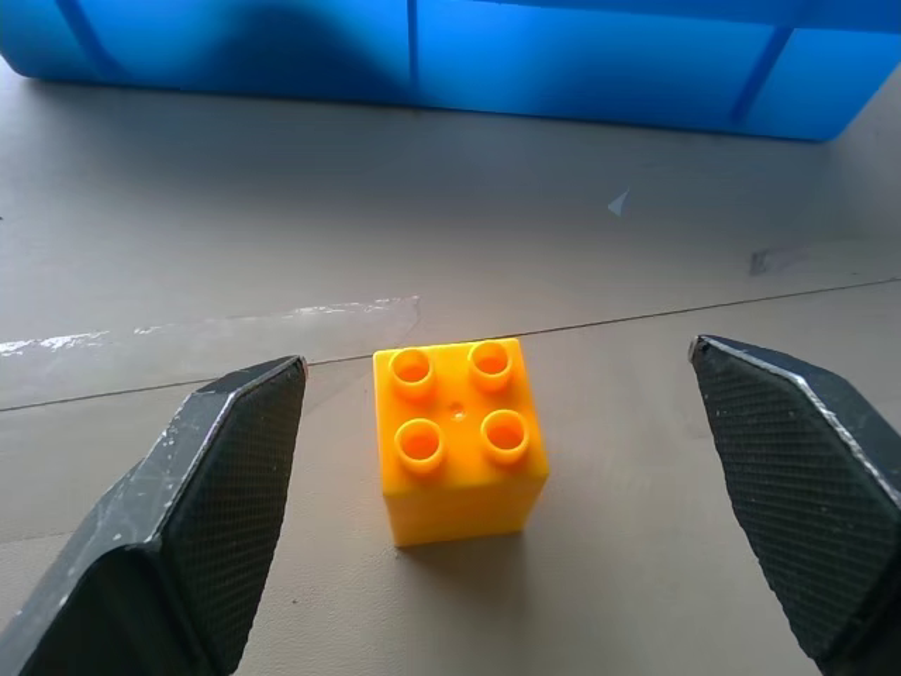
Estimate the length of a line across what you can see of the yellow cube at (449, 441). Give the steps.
Actual span ≈ 3.0 cm
Opposite edges: (378, 450), (540, 430)
Span in the image = √((540 − 378)² + (450 − 430)²) = 163 px
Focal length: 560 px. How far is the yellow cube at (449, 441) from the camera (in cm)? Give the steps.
Depth = focal length × actual span / span in the image = 560 × 3.0 / 163 = 10.3 cm
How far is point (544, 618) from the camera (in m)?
0.121
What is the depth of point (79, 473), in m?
0.135
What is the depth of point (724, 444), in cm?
9.0
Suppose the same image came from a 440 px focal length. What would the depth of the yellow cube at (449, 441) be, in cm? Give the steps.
Depth = focal length × actual span / span in the image = 440 × 3.0 / 163 = 8.1 cm
